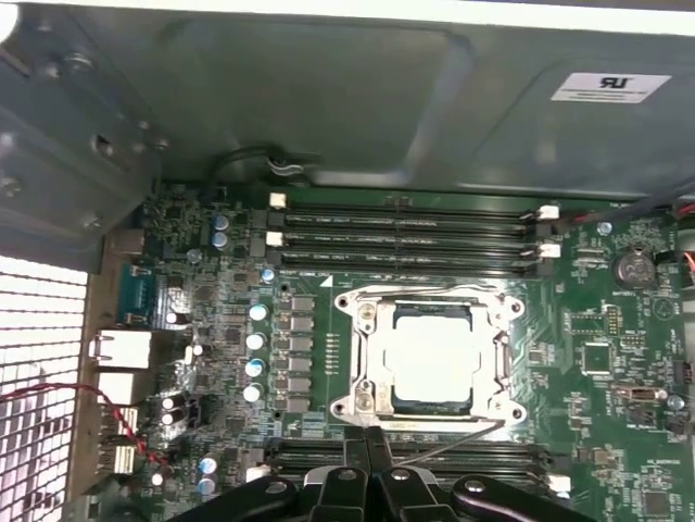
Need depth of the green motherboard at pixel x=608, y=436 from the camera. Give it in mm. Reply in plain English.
Somewhere near 227 mm.
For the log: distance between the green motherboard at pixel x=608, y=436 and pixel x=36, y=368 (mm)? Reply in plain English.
Around 272 mm, point to point.
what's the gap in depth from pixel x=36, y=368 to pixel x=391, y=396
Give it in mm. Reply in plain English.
I'd say 57 mm.
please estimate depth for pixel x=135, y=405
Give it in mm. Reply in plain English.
Roughly 207 mm.
